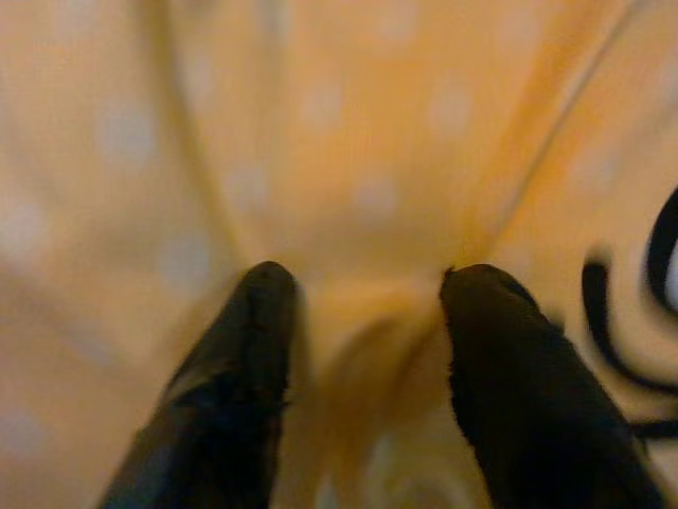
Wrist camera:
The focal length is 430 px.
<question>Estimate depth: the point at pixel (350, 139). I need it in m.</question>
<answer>0.093 meters</answer>
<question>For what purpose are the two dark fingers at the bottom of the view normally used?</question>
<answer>Gripping and holding objects</answer>
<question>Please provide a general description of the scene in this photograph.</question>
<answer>Two dark gripper fingers extend from the bottom of the view toward a yellow-orange cloth with pale spots. The cloth has soft folds, and bold black curved markings are visible at the right side.</answer>
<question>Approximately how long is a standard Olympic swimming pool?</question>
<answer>A standard Olympic swimming pool is 50 metres long.</answer>
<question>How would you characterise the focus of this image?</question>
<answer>Soft and blurry</answer>
